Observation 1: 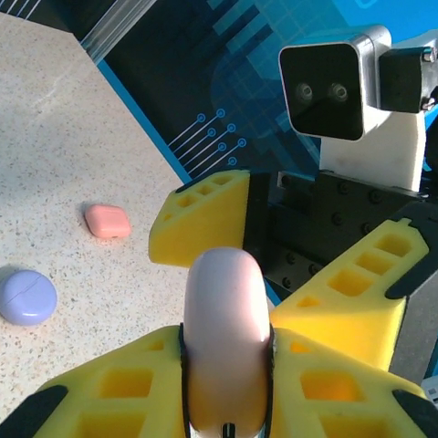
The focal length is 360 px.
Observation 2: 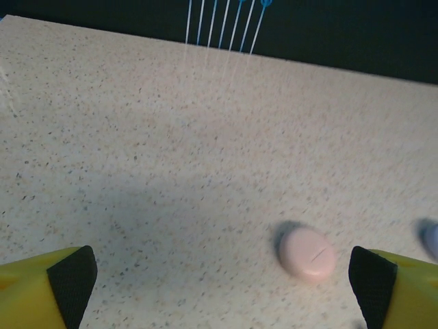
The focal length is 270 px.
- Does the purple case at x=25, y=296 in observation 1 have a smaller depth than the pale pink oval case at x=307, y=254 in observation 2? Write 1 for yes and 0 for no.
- 0
